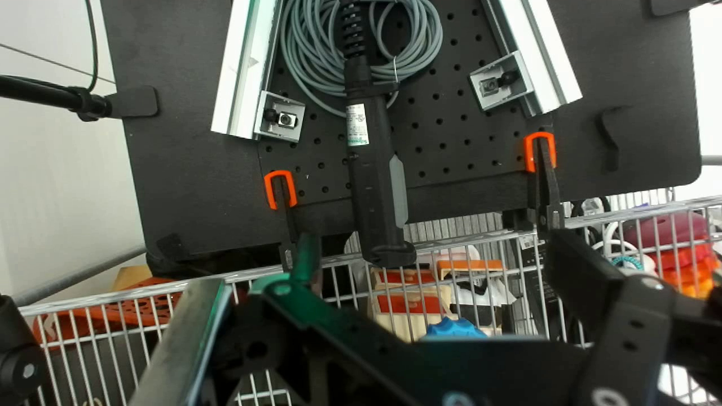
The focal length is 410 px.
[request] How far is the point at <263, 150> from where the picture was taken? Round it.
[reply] 44 centimeters.
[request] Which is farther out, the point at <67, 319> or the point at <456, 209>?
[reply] The more distant is the point at <67, 319>.
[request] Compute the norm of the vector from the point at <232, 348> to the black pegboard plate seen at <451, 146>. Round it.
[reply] About 37 centimeters, straight-line.
